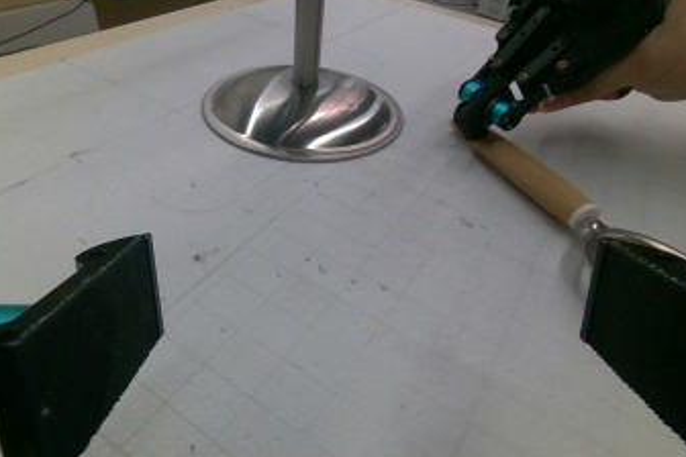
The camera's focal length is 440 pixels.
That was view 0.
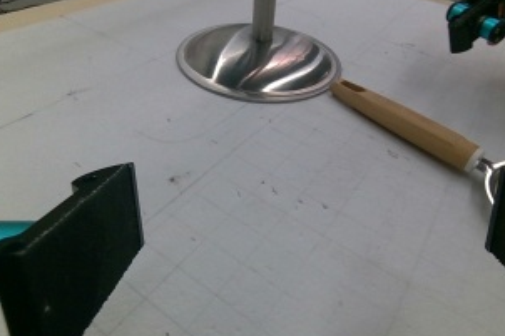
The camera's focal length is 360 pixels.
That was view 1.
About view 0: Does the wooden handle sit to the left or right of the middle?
right
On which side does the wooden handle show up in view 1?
right
